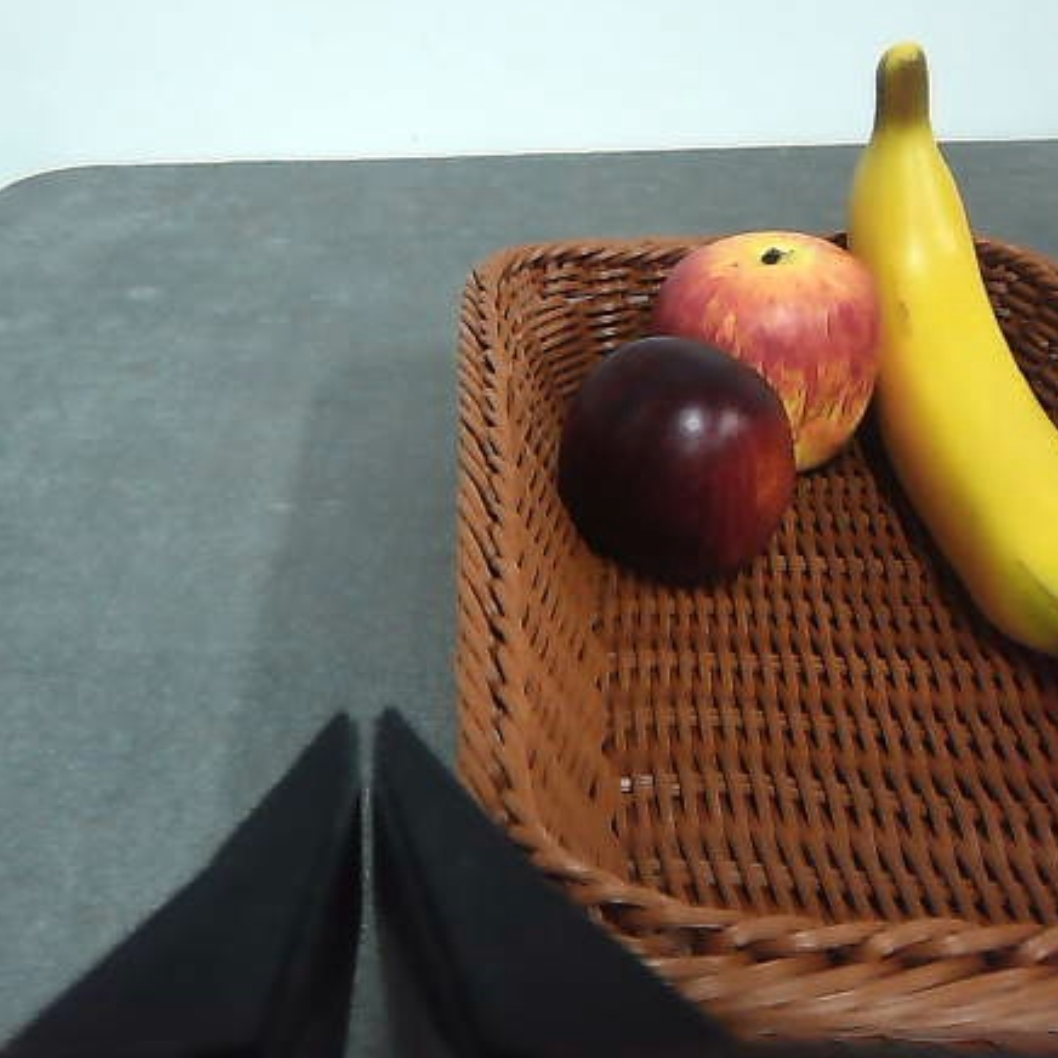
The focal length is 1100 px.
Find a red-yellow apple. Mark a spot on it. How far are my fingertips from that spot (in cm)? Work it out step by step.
Where the fingertips would meet: at (376, 744), depth: about 12.3 cm
Red-yellow apple: at (770, 328), depth: about 31.9 cm
Forward = object depth - fingertip depth = 31.9 - 12.3 = 19.6 cm
Right of the fingertips: about 11.5 cm
Down from the fingertips: about -7.3 cm
Straight-line distance = sqrt(forward^2 + right^2 + down^2) = sqrt(19.6^2 + 11.5^2 + (-7.3)^2) = 23.9 cm
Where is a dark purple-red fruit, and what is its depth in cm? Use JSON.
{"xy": [678, 454], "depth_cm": 28.6}
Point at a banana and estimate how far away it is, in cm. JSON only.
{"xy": [957, 382], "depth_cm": 31.8}
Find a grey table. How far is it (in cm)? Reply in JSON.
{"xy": [59, 530], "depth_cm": 36.6}
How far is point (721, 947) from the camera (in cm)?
16.7
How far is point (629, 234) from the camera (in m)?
0.574
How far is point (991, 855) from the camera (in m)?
0.236
